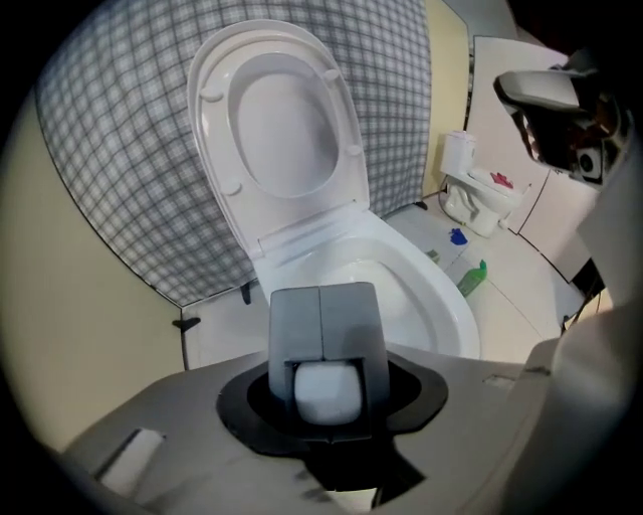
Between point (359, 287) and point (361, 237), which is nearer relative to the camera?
point (359, 287)

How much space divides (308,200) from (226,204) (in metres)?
0.183

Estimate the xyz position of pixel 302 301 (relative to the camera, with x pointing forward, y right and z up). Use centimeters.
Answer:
(8.1, -1.2, -2.3)

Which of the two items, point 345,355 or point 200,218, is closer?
point 345,355

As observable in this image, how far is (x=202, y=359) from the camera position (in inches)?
21.75

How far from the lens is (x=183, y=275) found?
1.950ft

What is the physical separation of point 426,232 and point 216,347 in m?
1.448

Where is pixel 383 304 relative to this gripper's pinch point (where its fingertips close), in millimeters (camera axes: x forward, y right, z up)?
(291, 156, -74)

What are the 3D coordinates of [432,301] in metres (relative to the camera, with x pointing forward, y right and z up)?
(0.267, 0.220, -0.087)

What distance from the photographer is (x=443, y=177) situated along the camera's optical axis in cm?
116.3

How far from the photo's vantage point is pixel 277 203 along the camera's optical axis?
32.0 centimetres

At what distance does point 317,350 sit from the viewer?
0.066m

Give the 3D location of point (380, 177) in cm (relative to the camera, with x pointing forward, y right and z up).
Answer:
(80.8, 32.8, 48.1)

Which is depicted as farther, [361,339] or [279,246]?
[279,246]

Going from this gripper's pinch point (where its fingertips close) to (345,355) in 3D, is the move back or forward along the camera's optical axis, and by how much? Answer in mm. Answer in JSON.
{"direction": "back", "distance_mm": 45}

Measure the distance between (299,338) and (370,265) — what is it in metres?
0.393

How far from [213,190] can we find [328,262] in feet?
1.028

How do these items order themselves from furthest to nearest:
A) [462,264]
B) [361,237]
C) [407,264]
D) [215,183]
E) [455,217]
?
[455,217] > [462,264] > [361,237] > [407,264] > [215,183]

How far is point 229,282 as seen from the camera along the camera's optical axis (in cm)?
71.8

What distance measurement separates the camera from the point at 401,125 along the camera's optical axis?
63.3cm

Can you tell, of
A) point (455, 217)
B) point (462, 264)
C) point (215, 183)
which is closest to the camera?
point (215, 183)

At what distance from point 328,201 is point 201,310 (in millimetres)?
954

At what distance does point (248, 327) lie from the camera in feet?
2.182

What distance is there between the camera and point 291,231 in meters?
0.371

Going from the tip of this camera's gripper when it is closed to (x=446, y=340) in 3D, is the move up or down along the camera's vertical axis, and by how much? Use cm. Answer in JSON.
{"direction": "down", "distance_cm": 10.7}

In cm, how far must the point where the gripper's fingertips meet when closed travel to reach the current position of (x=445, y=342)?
28.3

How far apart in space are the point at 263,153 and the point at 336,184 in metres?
0.189
